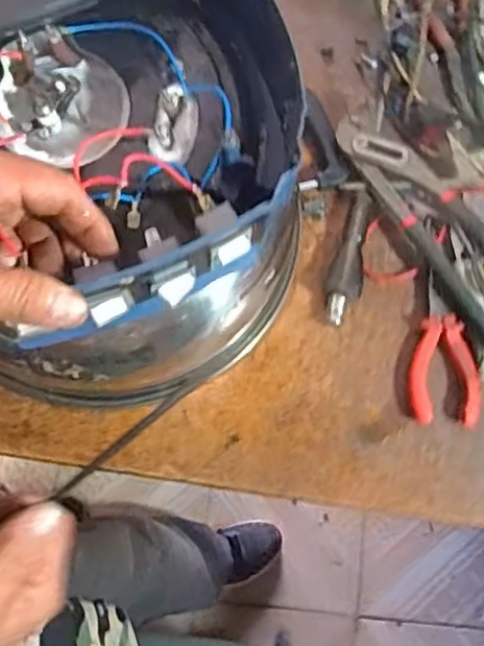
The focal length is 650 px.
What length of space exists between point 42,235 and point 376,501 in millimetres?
306

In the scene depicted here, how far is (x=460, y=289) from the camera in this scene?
51.7 cm

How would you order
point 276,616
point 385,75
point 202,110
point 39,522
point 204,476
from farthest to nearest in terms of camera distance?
1. point 276,616
2. point 385,75
3. point 204,476
4. point 202,110
5. point 39,522

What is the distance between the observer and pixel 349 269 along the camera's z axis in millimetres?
523

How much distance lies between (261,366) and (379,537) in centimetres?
86.4

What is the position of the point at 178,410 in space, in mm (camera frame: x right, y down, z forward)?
(-48, 68, 507)

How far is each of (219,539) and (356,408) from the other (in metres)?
0.735

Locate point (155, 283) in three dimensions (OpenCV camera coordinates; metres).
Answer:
(-0.044, -0.020, 0.344)

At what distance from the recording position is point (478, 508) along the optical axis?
0.482 m

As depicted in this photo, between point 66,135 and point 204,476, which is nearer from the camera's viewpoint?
point 66,135

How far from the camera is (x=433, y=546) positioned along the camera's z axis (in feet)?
4.056

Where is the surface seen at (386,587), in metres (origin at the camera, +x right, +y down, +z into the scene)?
(0.277, 0.506, 1.217)

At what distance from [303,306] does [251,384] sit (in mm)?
78

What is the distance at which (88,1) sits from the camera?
35.8cm

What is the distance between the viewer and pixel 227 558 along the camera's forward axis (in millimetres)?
1149

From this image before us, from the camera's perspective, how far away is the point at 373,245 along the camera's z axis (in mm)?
555

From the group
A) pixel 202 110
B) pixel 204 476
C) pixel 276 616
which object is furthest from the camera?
pixel 276 616

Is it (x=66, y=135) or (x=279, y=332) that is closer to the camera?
(x=66, y=135)

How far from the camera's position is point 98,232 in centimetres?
33.4

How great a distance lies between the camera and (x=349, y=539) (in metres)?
1.219

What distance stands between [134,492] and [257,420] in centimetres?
84.4

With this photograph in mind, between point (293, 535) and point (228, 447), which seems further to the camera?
point (293, 535)

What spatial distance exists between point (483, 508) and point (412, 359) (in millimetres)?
126
